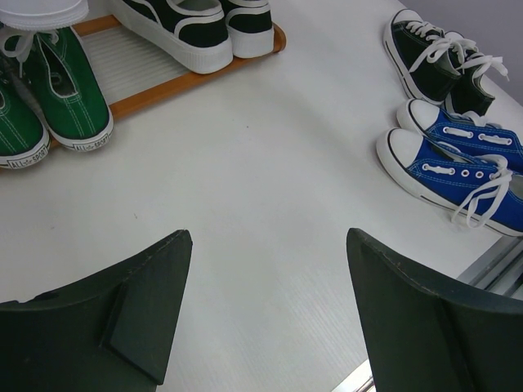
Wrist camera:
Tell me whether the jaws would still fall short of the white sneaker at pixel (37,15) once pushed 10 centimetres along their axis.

yes

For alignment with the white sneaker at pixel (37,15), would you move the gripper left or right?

left

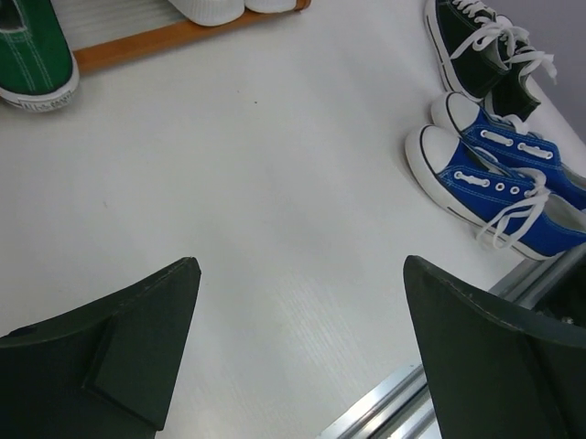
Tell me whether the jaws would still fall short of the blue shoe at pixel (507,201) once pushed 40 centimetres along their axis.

no

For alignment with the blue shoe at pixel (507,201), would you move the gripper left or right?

right

